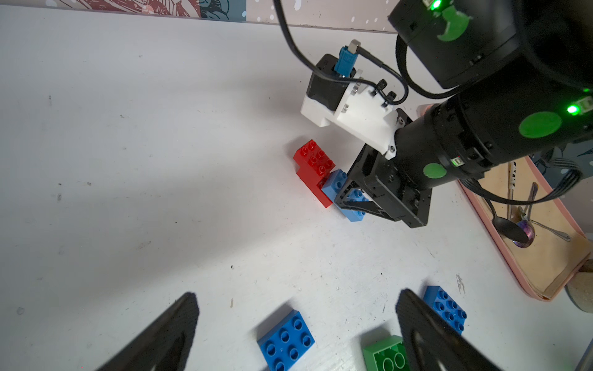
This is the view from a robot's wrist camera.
Where along the depth axis is pixel <220, 288>, counting from the camera in centimeters? Roughly is fine. Format: JSON
Answer:
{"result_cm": 22}
Where along the depth axis is pixel <240, 194>, counting from the camera in centimeters? Roughly is fine. Format: JSON
Answer:
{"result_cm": 27}
Where along the depth axis is pixel <198, 21>, counting from the camera in centimeters? Roughly is fine. Format: JSON
Answer:
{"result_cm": 36}
Where along the depth axis is pixel <302, 344>, counting from the camera in centimeters? Roughly is fine. Format: JSON
Answer:
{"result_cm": 21}
Where along the depth axis is pixel <345, 195>, counting from the camera in centimeters? Roughly is fine. Format: JSON
Answer:
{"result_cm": 24}
Where along the depth axis is pixel <304, 229>, counting from the camera in centimeters? Roughly is fine. Format: JSON
Answer:
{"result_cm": 27}
